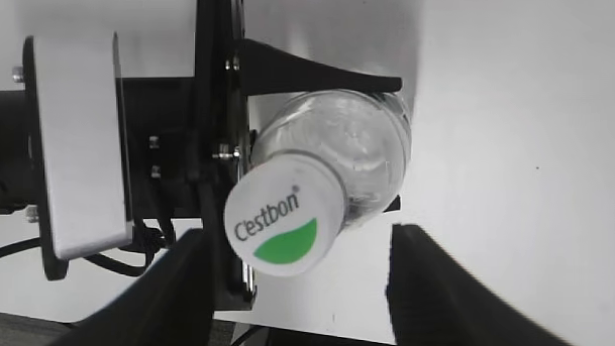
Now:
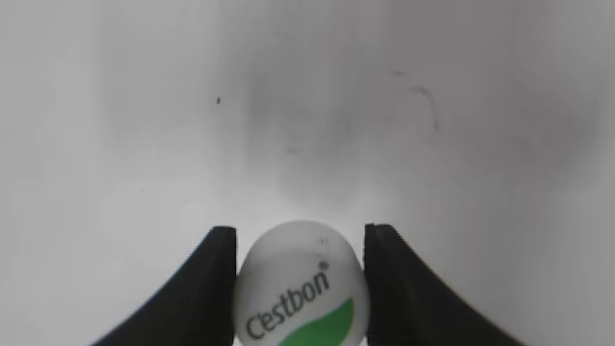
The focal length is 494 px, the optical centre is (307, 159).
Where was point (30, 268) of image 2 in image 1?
[573, 82]
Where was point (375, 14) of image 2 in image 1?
out of view
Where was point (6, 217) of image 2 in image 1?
[568, 47]
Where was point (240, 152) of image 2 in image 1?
out of view
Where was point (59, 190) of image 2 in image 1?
[610, 27]
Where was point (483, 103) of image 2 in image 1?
out of view
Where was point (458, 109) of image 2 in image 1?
out of view
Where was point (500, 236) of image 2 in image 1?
out of view
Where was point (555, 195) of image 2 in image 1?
out of view
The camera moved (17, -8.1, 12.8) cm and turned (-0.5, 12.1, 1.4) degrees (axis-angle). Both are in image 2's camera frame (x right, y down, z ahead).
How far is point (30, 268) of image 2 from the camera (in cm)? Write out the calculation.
Same point in image 1: (573, 82)
Lens distortion: small
Without the rotation = (573, 82) rotated by (0.5, -12.1, -1.4) degrees = (449, 79)
Disparity in x = 449 - 30 = 419 px
Pixels from centre = 449 - 307 = 142 px
Depth = (focal length * move right - pixels from centre * move ahead) / disparity = (494 * 17 - 142 * 12.8) / 419 = (8398 - 1817.6) / 419 = 6580.4 / 419 = 15.7 cm
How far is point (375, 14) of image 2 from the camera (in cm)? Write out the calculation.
Same point in image 1: out of view, so can't triangulate
Depth ~ 12.8 cm
